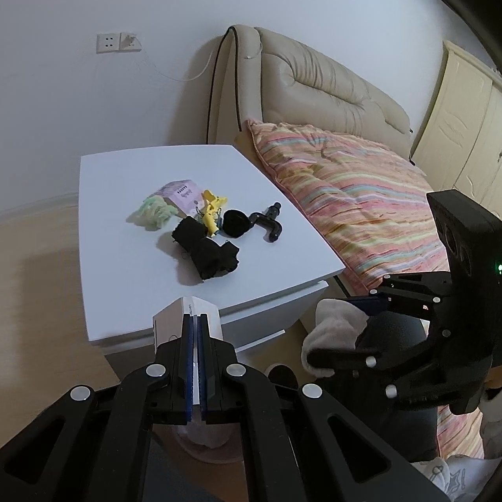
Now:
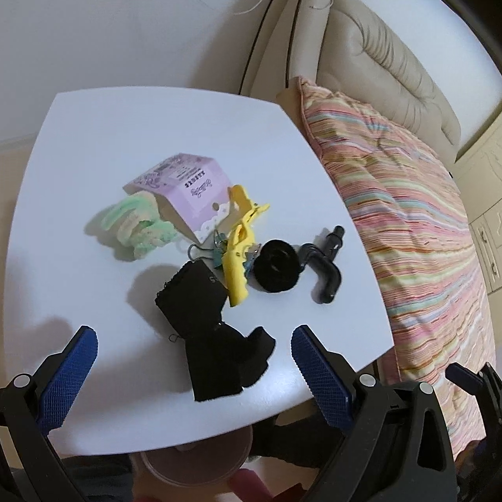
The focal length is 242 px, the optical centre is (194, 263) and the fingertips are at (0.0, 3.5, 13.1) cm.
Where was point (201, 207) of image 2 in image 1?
[188, 202]
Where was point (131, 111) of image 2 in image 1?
[136, 163]
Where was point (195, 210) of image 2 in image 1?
[184, 204]
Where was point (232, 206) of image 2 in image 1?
[205, 202]
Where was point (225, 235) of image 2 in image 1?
[203, 212]
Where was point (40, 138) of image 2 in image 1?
[83, 180]
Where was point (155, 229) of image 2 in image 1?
[166, 208]
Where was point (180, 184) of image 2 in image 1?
[175, 192]
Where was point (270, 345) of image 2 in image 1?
[235, 249]
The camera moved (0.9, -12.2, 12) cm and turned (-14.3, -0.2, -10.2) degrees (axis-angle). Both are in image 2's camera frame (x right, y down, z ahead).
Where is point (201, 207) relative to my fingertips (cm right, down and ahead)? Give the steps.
Same point in image 1: (188, 202)
Lens distortion: small
Without the rotation = (188, 202) rotated by (14.3, 0.2, 10.2) degrees = (206, 132)
Disparity in y = 132 − 207 = -75 px
Pixels from centre = 132 − 263 = -131 px
Depth = (focal length × move down − pixels from centre × move ahead) ÷ disparity = (242 × (-12.2) − (-131) × 12) ÷ (-75) = (-2952.4 − (-1572)) ÷ (-75) = -1380.4 ÷ (-75) = 18.4 cm
Right of the camera = (x − centre x) × depth ÷ focal length = (201 − 194) × 18.4 ÷ 242 = 0.5 cm
Down from the camera = (y − centre y) × depth ÷ focal length = (207 − 263) × 18.4 ÷ 242 = -4.3 cm
From the fingertips = (right, down, depth) − fingertips = (0.5, -4.3, 18.4) − (0.0, 3.5, 13.1) = (0.5, -7.8, 5.3) cm
Between the fingers? no
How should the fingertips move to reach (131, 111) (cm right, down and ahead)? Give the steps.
Same point in image 1: (136, 163)
Lens distortion: too large to triangulate
Depth by eye ≈ 23.1 cm
Right of the camera ≈ -7.3 cm
Down from the camera ≈ -17.4 cm
From the fingertips = (right, down, depth) − fingertips = (-7.3, -17.4, 23.1) − (0.0, 3.5, 13.1) = (-7.3, -20.9, 10.0) cm
Between the fingers? no
